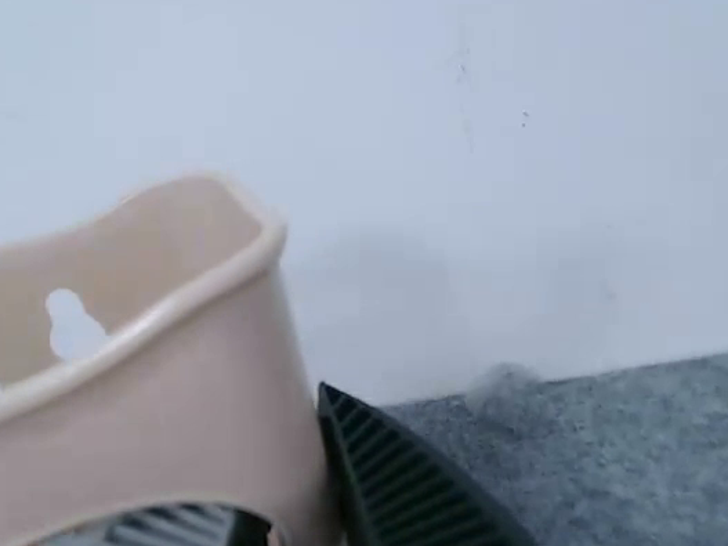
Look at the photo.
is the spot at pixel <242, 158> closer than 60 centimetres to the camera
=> yes
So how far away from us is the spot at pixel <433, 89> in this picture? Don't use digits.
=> twenty-five centimetres
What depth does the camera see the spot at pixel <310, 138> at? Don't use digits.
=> twenty-six centimetres
